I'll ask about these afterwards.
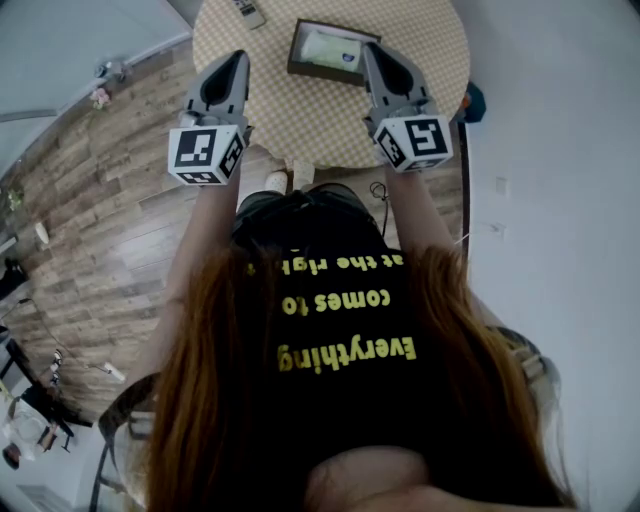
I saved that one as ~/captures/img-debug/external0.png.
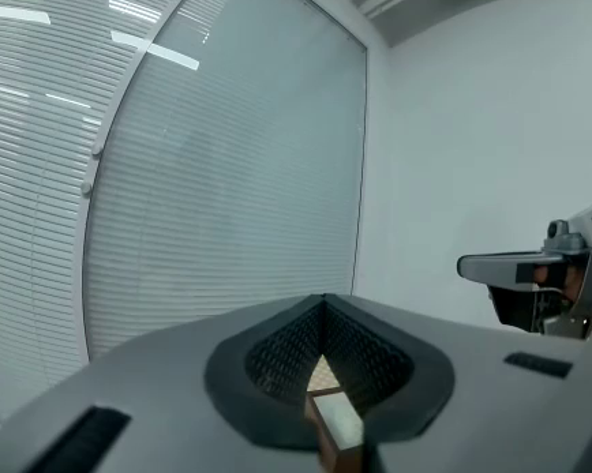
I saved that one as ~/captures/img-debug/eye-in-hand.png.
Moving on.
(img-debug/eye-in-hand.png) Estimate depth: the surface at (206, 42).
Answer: Around 52.9cm.
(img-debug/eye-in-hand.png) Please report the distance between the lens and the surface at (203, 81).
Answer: 56.2cm.
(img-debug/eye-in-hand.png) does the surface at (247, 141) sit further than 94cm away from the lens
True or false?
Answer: False.
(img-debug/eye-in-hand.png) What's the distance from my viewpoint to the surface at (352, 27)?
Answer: About 89.7cm from the camera.
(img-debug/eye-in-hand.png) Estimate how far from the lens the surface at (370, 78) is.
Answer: 101.6cm, roughly.
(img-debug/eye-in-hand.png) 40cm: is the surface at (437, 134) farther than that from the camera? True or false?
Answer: True.
